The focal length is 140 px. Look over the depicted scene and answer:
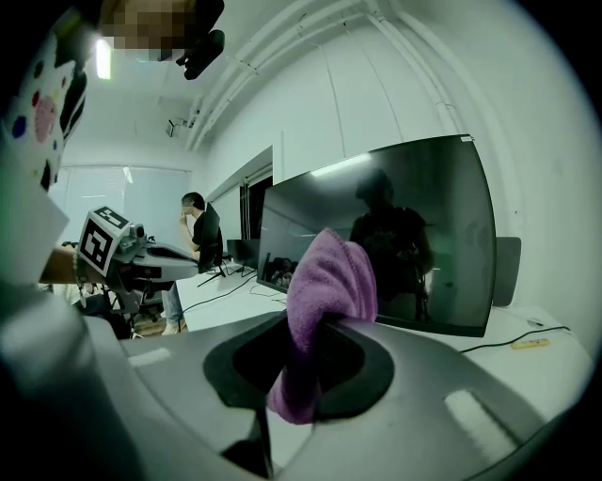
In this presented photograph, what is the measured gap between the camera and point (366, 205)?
0.899 feet

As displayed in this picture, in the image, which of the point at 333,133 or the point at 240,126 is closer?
the point at 333,133

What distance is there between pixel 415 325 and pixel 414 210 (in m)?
0.203

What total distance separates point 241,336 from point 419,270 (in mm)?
271

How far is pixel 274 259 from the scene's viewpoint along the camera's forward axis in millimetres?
457

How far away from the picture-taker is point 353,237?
28.8 centimetres

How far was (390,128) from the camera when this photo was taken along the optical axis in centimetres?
51.4

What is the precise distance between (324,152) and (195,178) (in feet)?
9.211

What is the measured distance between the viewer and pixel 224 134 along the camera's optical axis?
1.809 metres

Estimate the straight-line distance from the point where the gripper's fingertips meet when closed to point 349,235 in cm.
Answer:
23.0

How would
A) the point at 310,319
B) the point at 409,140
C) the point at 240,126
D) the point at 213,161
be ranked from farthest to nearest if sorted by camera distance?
the point at 213,161
the point at 240,126
the point at 409,140
the point at 310,319

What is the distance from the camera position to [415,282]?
20.0 cm

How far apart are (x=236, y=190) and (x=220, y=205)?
24.70 inches

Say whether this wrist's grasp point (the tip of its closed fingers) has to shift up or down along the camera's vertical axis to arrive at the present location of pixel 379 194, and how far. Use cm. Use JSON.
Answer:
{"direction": "up", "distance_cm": 14.7}

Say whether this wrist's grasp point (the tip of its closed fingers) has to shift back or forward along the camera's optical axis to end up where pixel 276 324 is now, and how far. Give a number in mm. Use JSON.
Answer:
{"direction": "back", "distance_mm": 20}

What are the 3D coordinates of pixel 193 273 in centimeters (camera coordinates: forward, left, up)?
(19.8, 17.3, -5.3)

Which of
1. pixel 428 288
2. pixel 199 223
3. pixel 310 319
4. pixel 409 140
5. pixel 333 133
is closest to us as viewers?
pixel 310 319

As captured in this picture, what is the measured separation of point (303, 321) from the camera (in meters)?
0.090

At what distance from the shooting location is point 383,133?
0.543 meters

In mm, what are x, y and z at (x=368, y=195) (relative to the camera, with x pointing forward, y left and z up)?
(272, -144, 95)

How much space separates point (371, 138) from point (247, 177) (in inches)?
56.57

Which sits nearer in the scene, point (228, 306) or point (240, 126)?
point (228, 306)

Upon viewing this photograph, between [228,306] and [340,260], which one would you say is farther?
[228,306]

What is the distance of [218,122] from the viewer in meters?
1.984

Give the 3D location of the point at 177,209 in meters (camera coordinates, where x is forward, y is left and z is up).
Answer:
(2.156, 2.285, 0.592)

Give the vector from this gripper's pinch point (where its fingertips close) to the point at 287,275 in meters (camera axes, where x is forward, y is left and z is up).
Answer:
(0.300, 0.028, -0.047)

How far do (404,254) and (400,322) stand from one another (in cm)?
12.5
